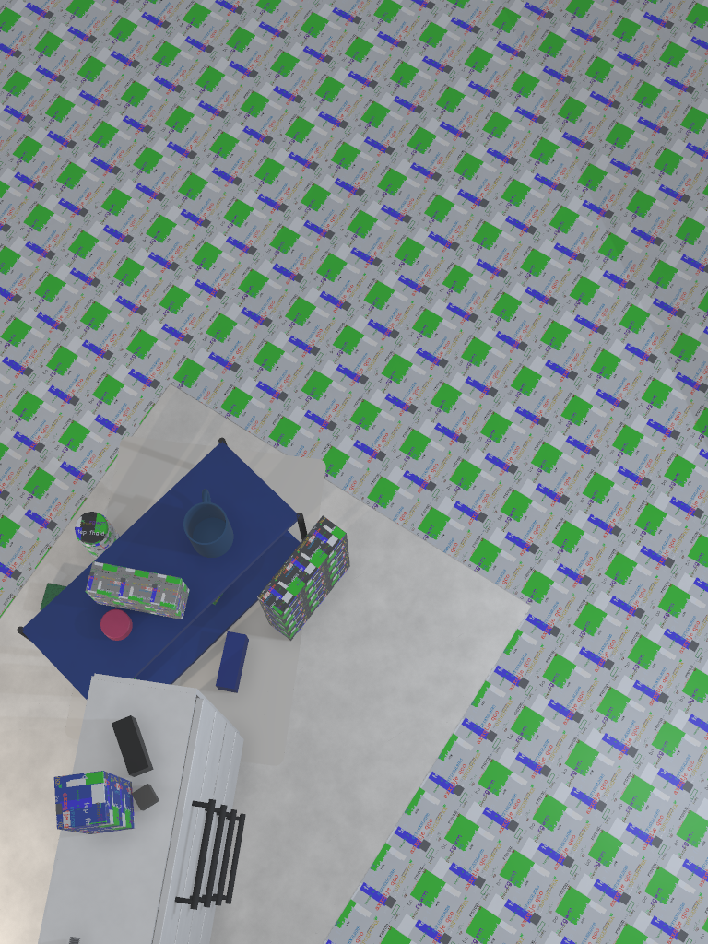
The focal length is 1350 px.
The block at (232, 662) lies at a distance from the box at (306, 578) of about 1 ft.
The block at (232, 662) is at a depth of 9 ft.
In the real scene, the cylinder at (116, 624) and the point at (416, 319) are separated by 5 ft, point to point.
The z-distance from the camera to the box at (306, 578) is 8 ft.
Comparing the cylinder at (116, 624) with the point at (416, 319), the nearer to the camera is the cylinder at (116, 624).
The point at (154, 800) and the point at (187, 580) are 2 ft apart.
Of the pair the point at (154, 800) and the point at (187, 580), the one farther out is the point at (187, 580).
